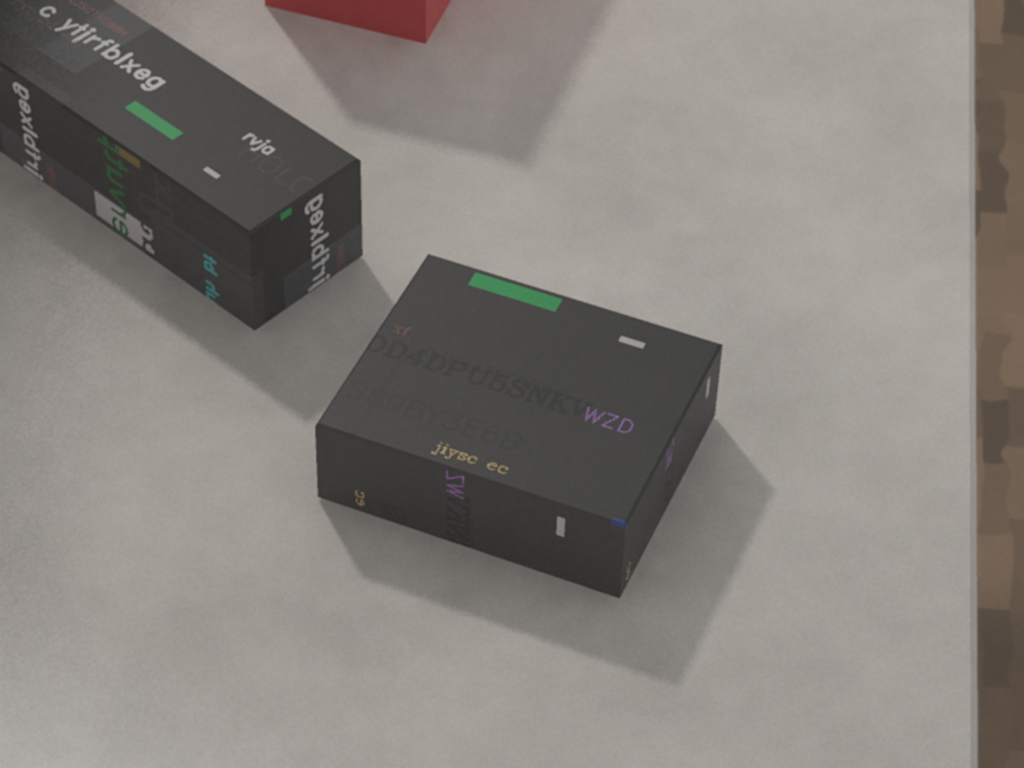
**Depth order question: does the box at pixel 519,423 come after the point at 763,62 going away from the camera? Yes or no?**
No

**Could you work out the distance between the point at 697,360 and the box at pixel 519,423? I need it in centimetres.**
5.2 centimetres

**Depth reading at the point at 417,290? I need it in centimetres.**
75.3 centimetres

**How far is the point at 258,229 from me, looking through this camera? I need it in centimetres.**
75.7 centimetres

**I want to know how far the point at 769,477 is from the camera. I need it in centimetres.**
74.8 centimetres

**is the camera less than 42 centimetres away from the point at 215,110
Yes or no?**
No

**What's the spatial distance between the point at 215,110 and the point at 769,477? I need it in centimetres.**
18.6 centimetres

